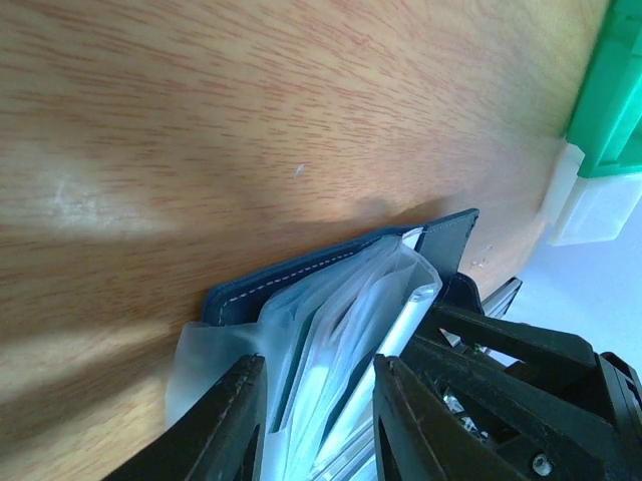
Compute the depth of the spot at (473,90) in camera coordinates. Reply in plain English.
From the lens, the spot at (473,90) is about 15.3 centimetres away.

camera to the spot at (494,69) distance pls
Reply in plain English.
Looking through the camera, the spot at (494,69) is about 15.9 centimetres away.

Distance from camera: which is greater, the spot at (475,101) or the spot at (539,103)? Reply in plain English.
Between the spot at (475,101) and the spot at (539,103), the object deeper in the scene is the spot at (539,103).

